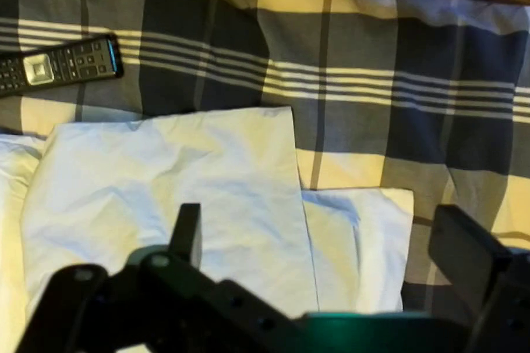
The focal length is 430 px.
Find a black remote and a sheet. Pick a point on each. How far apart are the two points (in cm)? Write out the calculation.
Black remote: at (81, 61), depth ≈ 51.5 cm
Sheet: at (438, 85), depth ≈ 46.9 cm
Difference in the image plane ≈ 41.0 cm
Depth difference = 51.5 - 46.9 = 4.6 cm
Straight-line distance = √(difference in the image plane² + depth difference²) = √(41.0² + 4.6²) = 41.3 cm
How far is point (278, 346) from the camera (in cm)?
7.7
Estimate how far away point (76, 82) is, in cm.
52.9
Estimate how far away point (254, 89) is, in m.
0.51
